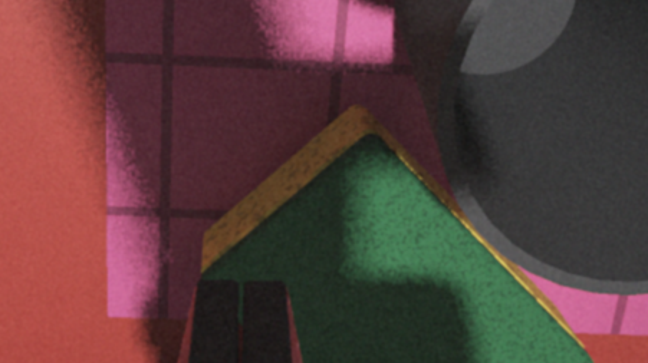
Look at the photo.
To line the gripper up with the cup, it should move 99 mm right and 24 mm up.
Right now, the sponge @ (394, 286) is 100 mm from the gripper tips.
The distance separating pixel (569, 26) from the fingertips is 145 mm.
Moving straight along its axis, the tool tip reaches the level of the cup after 70 mm.
